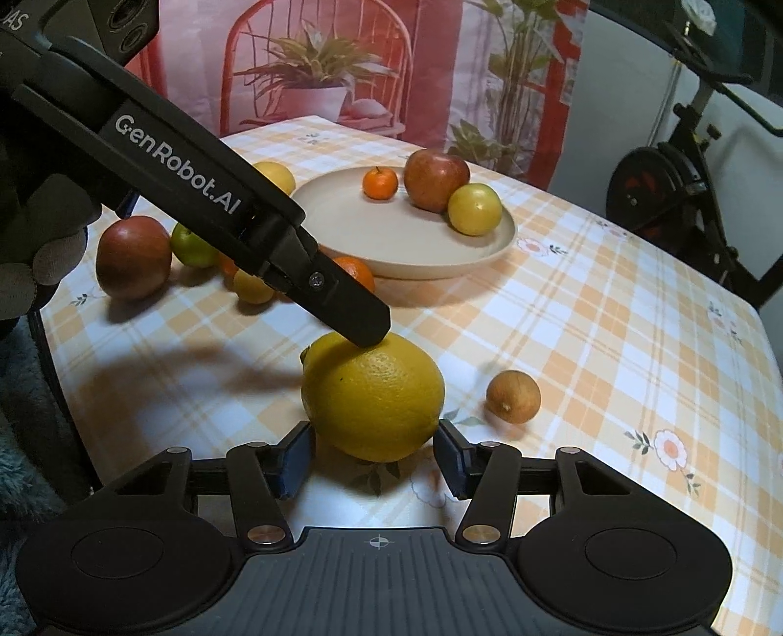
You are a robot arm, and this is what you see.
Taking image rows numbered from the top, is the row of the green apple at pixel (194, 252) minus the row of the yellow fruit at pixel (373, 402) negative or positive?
Negative.
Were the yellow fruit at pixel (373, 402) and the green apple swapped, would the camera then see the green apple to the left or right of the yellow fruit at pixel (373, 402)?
Right.
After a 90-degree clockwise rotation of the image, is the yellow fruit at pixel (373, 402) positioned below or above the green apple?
Below.
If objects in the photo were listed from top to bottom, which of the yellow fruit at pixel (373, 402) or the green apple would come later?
The yellow fruit.
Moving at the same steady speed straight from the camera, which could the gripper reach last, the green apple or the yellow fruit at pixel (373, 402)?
The green apple.
